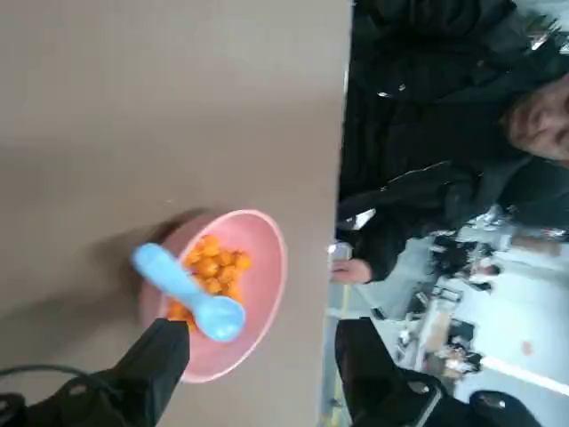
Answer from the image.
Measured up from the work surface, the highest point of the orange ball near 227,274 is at 3.1 cm.
